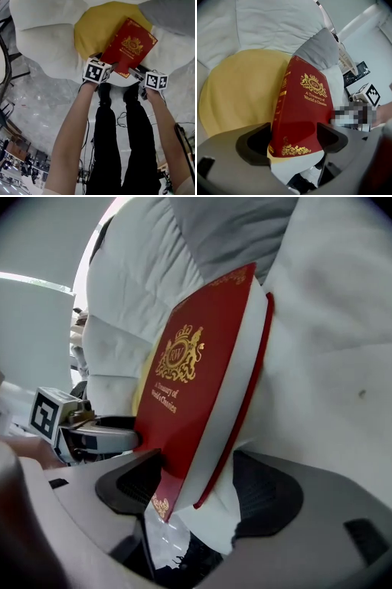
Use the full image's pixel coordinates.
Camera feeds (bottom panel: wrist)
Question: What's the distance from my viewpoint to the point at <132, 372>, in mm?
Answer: 380 millimetres

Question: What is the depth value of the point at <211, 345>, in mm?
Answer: 81 millimetres

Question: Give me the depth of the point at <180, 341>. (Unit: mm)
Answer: 124 millimetres

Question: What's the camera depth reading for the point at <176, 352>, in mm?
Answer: 125 millimetres

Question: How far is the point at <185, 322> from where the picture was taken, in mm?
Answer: 129 millimetres

